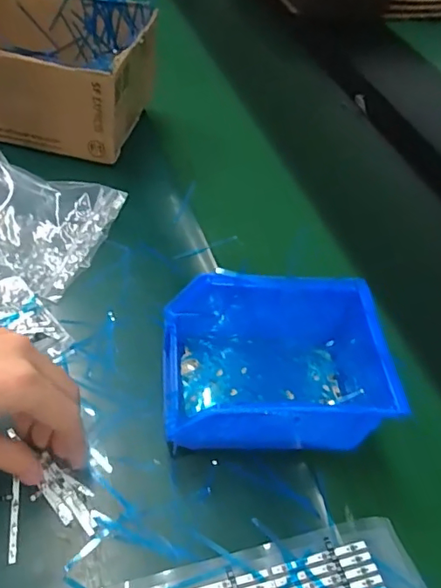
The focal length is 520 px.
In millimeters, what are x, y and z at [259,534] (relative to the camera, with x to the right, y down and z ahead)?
(24, 149, 321)

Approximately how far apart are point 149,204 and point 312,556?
1.073 feet

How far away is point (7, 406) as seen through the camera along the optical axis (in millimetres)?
266

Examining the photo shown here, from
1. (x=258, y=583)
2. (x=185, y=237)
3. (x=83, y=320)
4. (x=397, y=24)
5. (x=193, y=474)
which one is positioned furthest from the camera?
(x=397, y=24)

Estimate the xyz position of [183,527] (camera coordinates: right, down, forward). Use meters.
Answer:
(-0.023, 0.145, 0.318)

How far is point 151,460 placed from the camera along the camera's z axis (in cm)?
34.1

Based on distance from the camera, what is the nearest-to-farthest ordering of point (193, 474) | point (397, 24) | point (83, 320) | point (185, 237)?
point (193, 474) → point (83, 320) → point (185, 237) → point (397, 24)

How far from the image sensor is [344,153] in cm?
71.6

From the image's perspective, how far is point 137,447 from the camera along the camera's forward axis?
345mm

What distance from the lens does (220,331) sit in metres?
0.393

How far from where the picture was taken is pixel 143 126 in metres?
0.605

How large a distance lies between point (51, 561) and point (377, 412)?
0.211 metres

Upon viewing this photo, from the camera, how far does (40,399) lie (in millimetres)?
272

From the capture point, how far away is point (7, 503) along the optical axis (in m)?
0.310

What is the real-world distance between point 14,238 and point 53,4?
1.012 feet

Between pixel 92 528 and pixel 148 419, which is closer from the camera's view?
pixel 92 528

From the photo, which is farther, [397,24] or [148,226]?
[397,24]

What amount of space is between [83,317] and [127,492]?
146 millimetres

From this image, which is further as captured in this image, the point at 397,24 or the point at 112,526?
the point at 397,24

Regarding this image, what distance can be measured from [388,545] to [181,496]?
13.2cm

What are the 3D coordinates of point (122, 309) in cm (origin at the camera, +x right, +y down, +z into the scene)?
(-8.1, 1.3, 42.4)

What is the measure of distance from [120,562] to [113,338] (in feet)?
0.541

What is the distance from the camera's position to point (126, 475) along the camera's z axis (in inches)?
13.12
